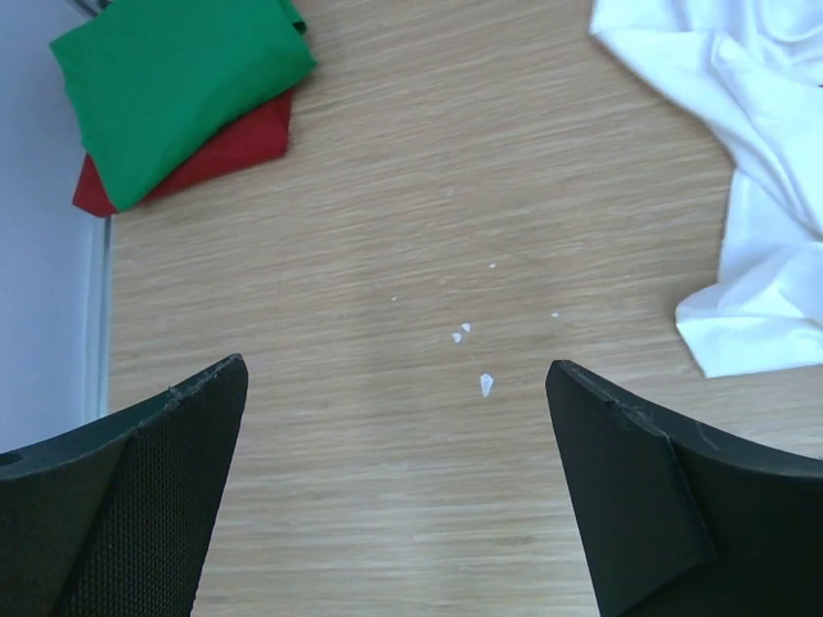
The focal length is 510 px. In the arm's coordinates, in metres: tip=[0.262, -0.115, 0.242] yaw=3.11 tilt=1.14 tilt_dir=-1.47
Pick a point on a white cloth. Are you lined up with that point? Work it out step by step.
White cloth: pixel (738, 63)
Spot straight below the gripper: (491, 410)
Gap right in the picture ≈ 0.182 m
Gap up in the picture ≈ 0.227 m
Picture right, in the arm's axes = (cos(yaw), sin(yaw)) = (cos(3.11), sin(3.11)) = (-1.000, 0.032)
Picture up, in the arm's axes = (-sin(yaw), cos(yaw)) = (-0.032, -1.000)
Move = gap right * picture right + gap up * picture up = 0.182 * (-1.000, 0.032) + 0.227 * (-0.032, -1.000) = (-0.189, -0.221) m
Target = tip + move = (0.262, -0.115) + (-0.189, -0.221) = (0.073, -0.336) m
Distance to move = sqrt((-0.189)^2 + (-0.221)^2) = 0.291 m
Lined up (within 0.02 m)? 0.291 >= 0.02, so no
